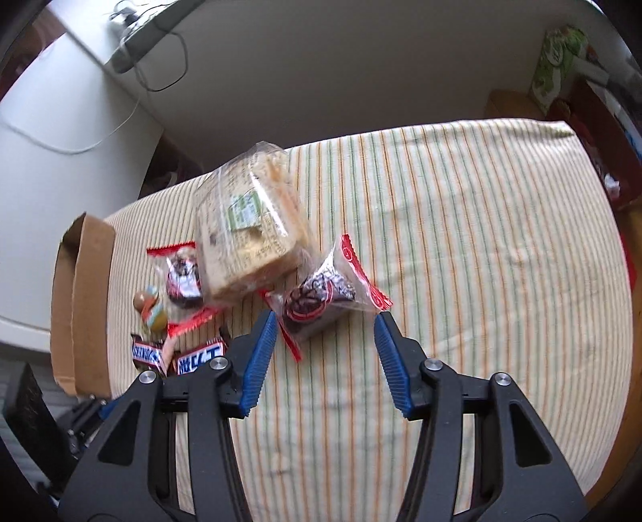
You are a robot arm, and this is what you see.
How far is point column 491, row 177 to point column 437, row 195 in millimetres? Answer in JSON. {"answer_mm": 57}
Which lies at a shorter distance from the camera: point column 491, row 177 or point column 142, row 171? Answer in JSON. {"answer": "point column 491, row 177"}
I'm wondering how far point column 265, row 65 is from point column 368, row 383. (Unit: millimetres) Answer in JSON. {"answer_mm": 577}
